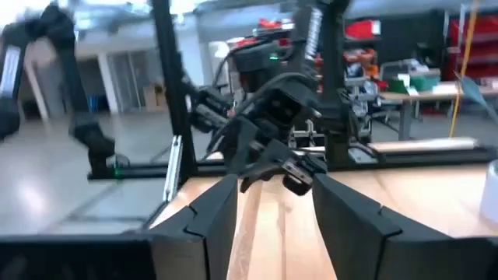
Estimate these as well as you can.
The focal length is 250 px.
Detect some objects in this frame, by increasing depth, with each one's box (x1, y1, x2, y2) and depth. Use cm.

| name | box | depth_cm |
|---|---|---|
| wooden workbench | [153, 165, 498, 280] | 37.6 |
| wooden workbench | [380, 82, 498, 141] | 192.9 |
| green box | [410, 75, 440, 92] | 200.5 |
| green box | [388, 79, 409, 94] | 209.1 |
| red tool cabinet | [444, 14, 498, 80] | 359.2 |
| cardboard box | [144, 85, 167, 111] | 515.4 |

